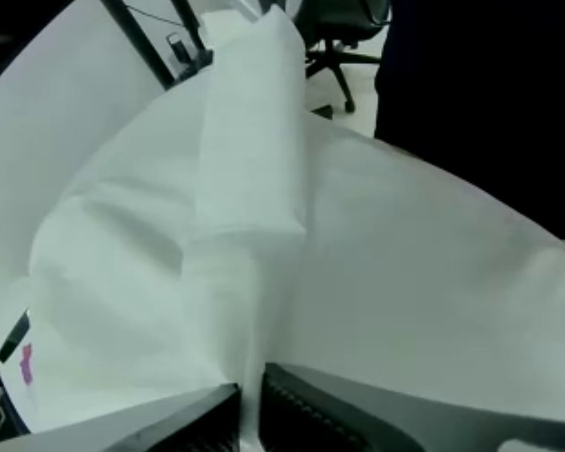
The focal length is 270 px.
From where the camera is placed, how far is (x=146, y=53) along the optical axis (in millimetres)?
669

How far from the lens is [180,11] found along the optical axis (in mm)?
696

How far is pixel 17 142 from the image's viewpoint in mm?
640

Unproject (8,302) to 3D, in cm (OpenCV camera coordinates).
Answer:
(-92.4, 25.7, 64.4)

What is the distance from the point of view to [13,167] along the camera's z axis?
656mm

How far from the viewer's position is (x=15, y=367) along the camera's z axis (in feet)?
1.874

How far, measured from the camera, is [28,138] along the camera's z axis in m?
0.669

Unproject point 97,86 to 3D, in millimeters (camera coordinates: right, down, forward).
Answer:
(-667, -530, 817)

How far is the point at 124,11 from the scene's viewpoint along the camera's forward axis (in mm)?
545

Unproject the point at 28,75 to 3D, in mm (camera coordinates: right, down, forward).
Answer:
(-781, -495, 589)

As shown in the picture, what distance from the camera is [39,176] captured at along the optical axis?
74.9cm

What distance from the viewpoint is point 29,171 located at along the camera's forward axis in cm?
71.2
